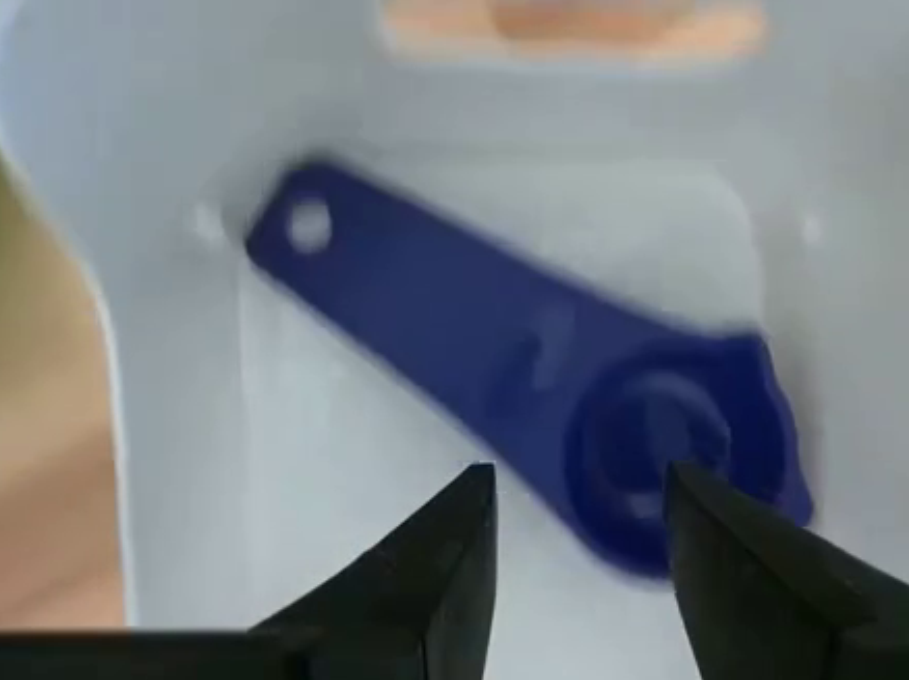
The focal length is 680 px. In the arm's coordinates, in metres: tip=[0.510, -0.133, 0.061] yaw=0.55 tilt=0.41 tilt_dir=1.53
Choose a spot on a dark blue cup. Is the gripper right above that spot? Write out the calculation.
Dark blue cup: pixel (530, 380)
Going straight down, the gripper lands at: (537, 460)
Gap right in the image ≈ -0.002 m
Gap up in the image ≈ 0.016 m
Image right, in the arm's axes = (cos(yaw), sin(yaw)) = (cos(0.55), sin(0.55)) = (0.853, 0.523)
Image up, in the arm's axes = (-sin(yaw), cos(yaw)) = (-0.523, 0.853)
Move = gap right · image right + gap up · image up = -0.002 · (0.853, 0.523) + 0.016 · (-0.523, 0.853) = (-0.010, 0.013) m
New position = tip + move = (0.510, -0.133) + (-0.010, 0.013) = (0.500, -0.120) m
Length of the move = √((-0.010)² + 0.013²) = 0.016 m
Lined up (within 0.02 m)? 0.016 < 0.02, so yes
